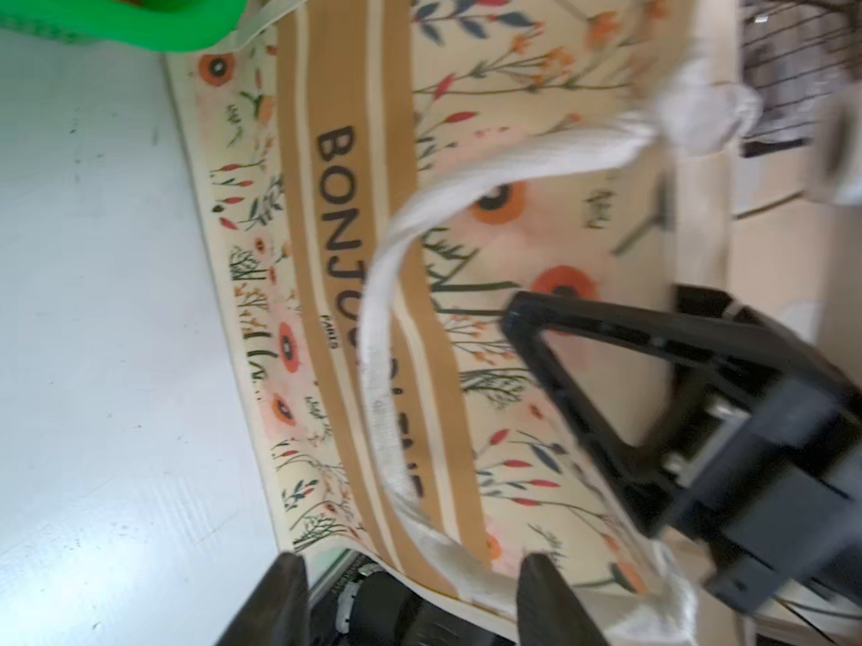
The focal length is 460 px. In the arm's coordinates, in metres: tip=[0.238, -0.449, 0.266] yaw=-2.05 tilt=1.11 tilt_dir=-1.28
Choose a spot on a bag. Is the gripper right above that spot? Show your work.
Bag: at (460, 45)
Spot straight below the gripper: (3, 491)
Offset right in the image ~ 0.078 m
Offset up in the image ~ 0.187 m
Image right, in the arm's axes = (cos(yaw), sin(yaw)) = (cos(-2.05), sin(-2.05)) = (-0.461, -0.887)
Image up, in the arm's axes = (-sin(yaw), cos(yaw)) = (0.887, -0.461)
Move = offset right * image right + offset up * image up = 0.078 * (-0.461, -0.887) + 0.187 * (0.887, -0.461) = (0.130, -0.155) m
New position = tip + move = (0.238, -0.449) + (0.130, -0.155) = (0.368, -0.604) m
Length of the move = sqrt(0.130**2 + (-0.155)**2) = 0.202 m
Lined up (within 0.02 m)? 0.202 >= 0.02, so no
